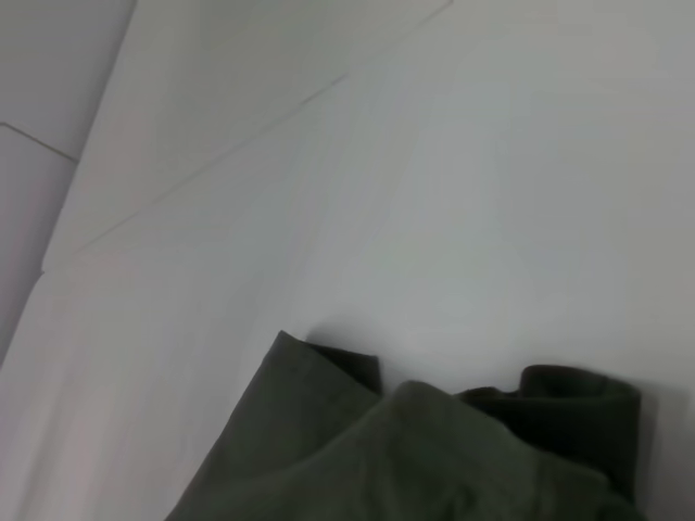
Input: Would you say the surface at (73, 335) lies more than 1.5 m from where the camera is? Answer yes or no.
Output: No.
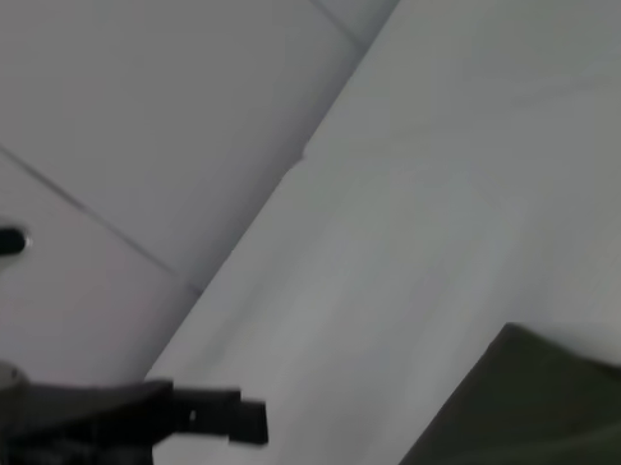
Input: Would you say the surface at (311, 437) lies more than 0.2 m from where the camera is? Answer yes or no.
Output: Yes.
